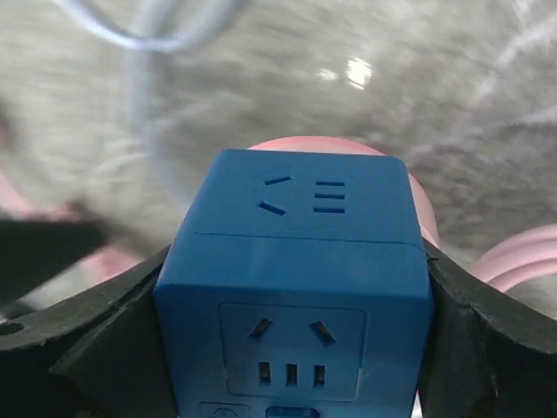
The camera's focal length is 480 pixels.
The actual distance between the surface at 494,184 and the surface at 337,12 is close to 0.110 metres.
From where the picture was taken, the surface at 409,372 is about 0.105 metres away.
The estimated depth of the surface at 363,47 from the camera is 0.219 metres.
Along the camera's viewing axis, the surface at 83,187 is 0.397 metres out.
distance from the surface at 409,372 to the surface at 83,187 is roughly 0.350 metres
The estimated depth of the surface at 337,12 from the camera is 0.216 metres.
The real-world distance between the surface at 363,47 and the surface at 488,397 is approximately 0.183 metres.
